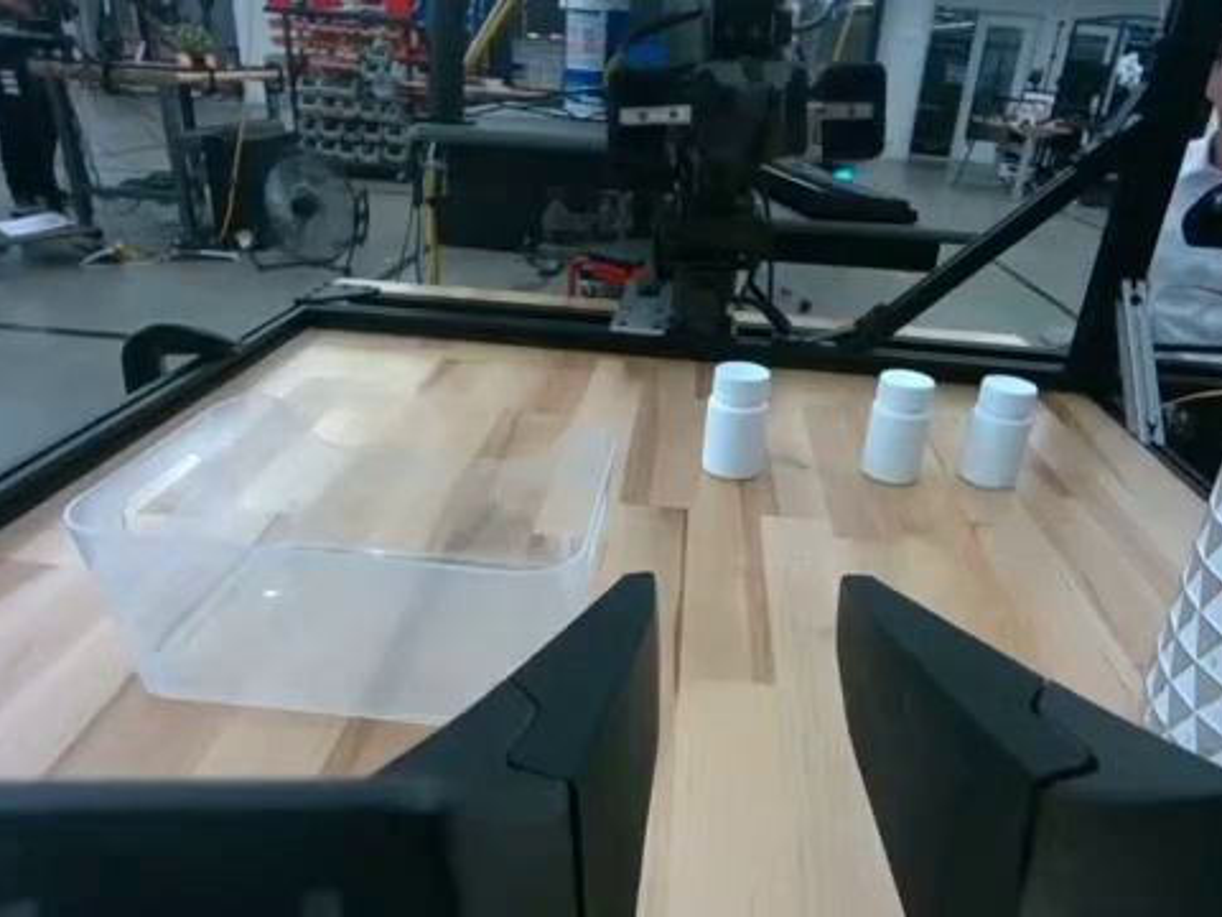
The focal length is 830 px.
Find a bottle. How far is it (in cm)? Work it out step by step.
Location: (905, 403)
Edges: (887, 483), (909, 371)
Size in the image = sqrt((909 - 887)**2 + (483 - 371)**2) = 114 px
Physical size ~ 7.6 cm
Depth = focal length * physical size / size in the image = 830 * 7.6 / 114 = 55.3 cm
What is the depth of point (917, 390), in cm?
52.0
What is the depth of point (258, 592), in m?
0.312
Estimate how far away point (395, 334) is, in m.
0.717
